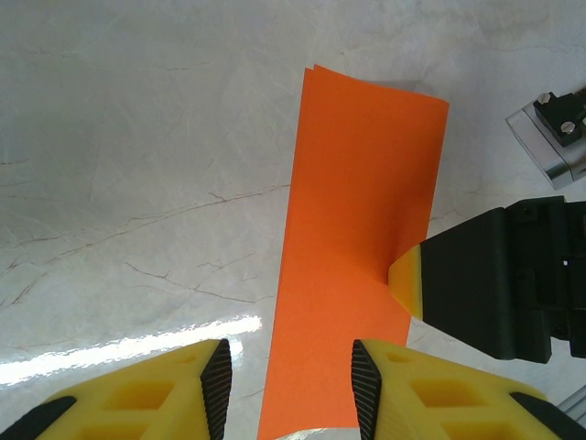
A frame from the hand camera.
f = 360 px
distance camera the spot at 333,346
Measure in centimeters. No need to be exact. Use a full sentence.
The distance from the camera to the spot at 333,346 is 20 cm.

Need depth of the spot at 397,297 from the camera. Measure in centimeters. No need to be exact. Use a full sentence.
Along the camera's viewing axis, the spot at 397,297 is 19 cm out.

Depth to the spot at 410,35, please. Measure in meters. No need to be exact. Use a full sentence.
The range from the camera to the spot at 410,35 is 0.20 m.

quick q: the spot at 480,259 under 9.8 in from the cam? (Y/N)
Y

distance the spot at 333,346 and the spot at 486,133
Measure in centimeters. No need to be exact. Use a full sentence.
From the spot at 333,346 to the spot at 486,133 it is 18 cm.

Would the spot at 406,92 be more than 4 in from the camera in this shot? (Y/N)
Y

